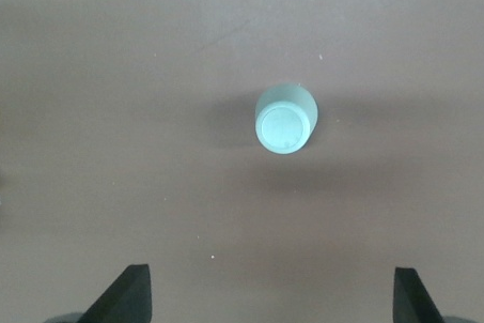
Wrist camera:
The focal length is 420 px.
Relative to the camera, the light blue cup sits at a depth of 42 centimeters.
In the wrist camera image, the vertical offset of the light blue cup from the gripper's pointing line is 5 centimeters up.
